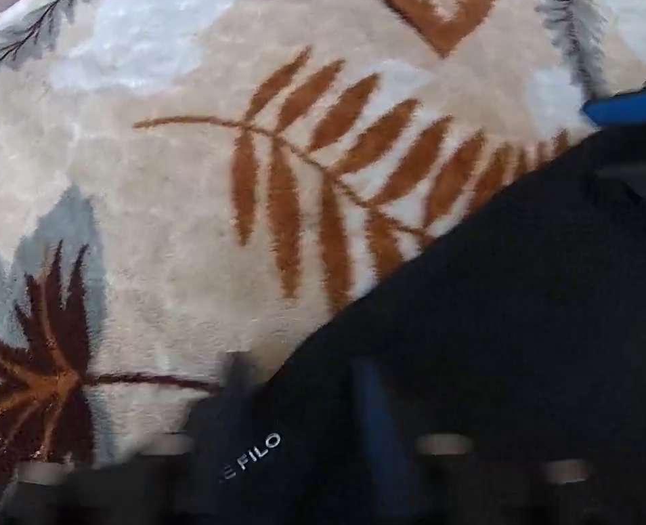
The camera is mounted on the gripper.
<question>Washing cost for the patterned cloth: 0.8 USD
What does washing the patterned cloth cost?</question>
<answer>Washing the patterned cloth costs 0.8 USD.</answer>
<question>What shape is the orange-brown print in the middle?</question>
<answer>It is shaped like a curved stem with narrow leaflets on both sides.</answer>
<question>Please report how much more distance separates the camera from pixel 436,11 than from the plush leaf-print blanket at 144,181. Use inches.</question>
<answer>2.4</answer>
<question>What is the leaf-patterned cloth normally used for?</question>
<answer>It looks like a blanket, which is normally used to keep someone warm.</answer>
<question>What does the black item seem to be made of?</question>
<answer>It seems to be made of fabric.</answer>
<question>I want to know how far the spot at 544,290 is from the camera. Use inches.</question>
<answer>5.2</answer>
